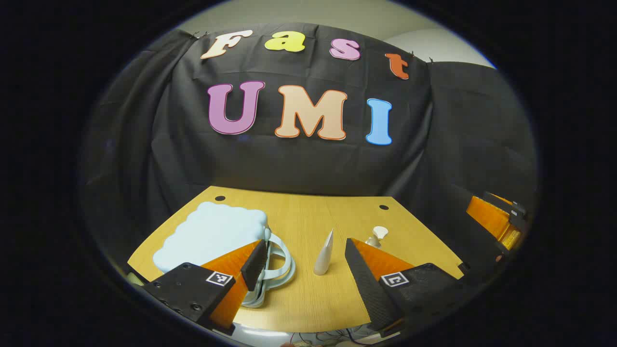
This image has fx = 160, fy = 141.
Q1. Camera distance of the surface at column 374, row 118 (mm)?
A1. 679 mm.

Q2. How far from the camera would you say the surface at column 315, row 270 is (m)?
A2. 0.32 m.

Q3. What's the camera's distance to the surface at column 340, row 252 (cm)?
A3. 41 cm.

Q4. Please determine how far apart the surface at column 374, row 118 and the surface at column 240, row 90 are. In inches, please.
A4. 26 in.

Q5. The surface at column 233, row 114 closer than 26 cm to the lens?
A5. No.

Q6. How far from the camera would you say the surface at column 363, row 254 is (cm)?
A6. 11 cm.

